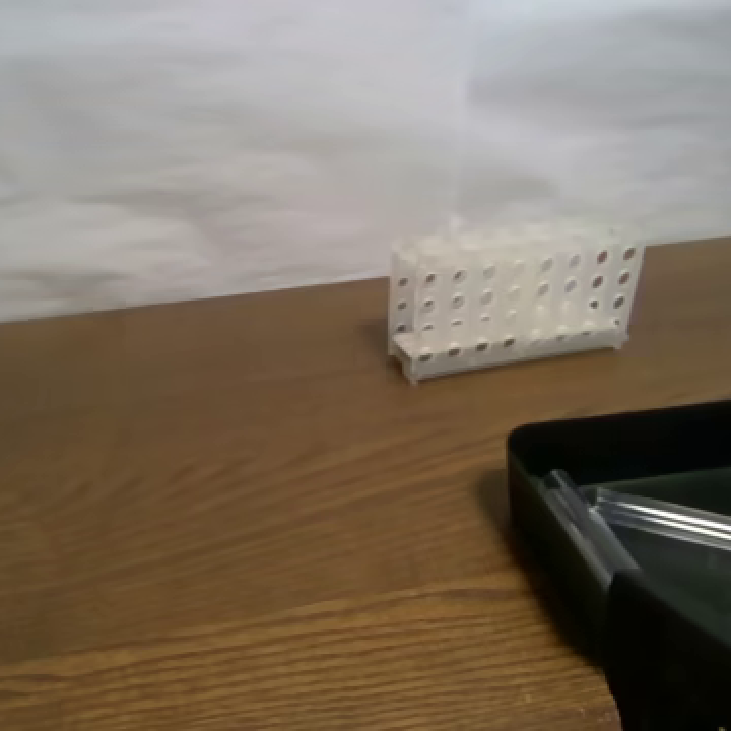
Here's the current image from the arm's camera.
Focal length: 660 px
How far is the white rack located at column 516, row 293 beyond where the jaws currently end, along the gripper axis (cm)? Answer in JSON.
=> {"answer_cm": 38.5}
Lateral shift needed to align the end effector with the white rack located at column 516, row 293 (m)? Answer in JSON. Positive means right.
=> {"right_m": 0.150}
